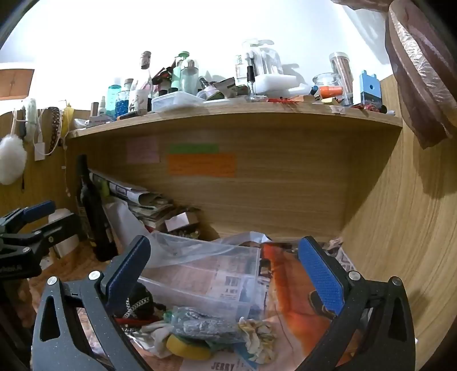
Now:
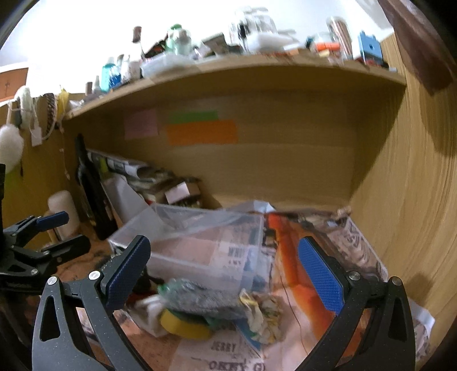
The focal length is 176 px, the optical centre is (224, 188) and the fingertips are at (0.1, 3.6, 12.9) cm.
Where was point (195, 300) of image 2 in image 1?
[198, 326]
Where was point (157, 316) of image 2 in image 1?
[162, 339]
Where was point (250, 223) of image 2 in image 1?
[246, 253]
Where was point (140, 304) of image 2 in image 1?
[145, 328]
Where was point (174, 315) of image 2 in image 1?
[179, 339]
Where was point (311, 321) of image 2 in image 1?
[302, 344]
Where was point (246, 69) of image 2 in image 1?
[252, 114]
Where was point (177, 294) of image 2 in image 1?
[182, 321]
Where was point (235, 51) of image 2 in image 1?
[243, 94]
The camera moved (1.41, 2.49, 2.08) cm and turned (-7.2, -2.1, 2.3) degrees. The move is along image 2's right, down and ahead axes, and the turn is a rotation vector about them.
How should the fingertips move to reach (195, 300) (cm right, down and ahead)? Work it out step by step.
In image 1: (198, 326)
Lens distortion: noticeable, but triangulation still works here
Without the rotation = (198, 326) rotated by (7.2, 2.1, -2.3) degrees = (211, 294)
Disparity in x = 211 − 195 = 16 px
Pixels from centre = 211 − 224 = -13 px
Depth = (focal length × move right − pixels from centre × move ahead) ÷ disparity = (176 × 1.41 − (-13) × 2.08) ÷ 16 = (248.16 − (-27.04)) ÷ 16 = 275.2 ÷ 16 = 17.2 cm
Right of the camera ≈ -3.4 cm
Down from the camera ≈ 12.9 cm
Offset = (right, down, depth) − fingertips = (-3.4, 12.9, 17.2) − (0.1, 3.6, 12.9) = (-3.5, 9.3, 4.3) cm
Between the fingers? no
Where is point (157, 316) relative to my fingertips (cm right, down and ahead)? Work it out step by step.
In image 1: (162, 339)
Lens distortion: noticeable, but triangulation still works here
Without the rotation = (162, 339) rotated by (7.2, 2.1, -2.3) degrees = (179, 305)
Disparity in x = 179 − 157 = 22 px
Pixels from centre = 179 − 224 = -45 px
Depth = (focal length × move right − pixels from centre × move ahead) ÷ disparity = (176 × 1.41 − (-45) × 2.08) ÷ 22 = (248.16 − (-93.6)) ÷ 22 = 341.76 ÷ 22 = 15.5 cm
Right of the camera ≈ -7.9 cm
Down from the camera ≈ 15.0 cm
Offset = (right, down, depth) − fingertips = (-7.9, 15.0, 15.5) − (0.1, 3.6, 12.9) = (-8.0, 11.4, 2.6) cm
Between the fingers? no
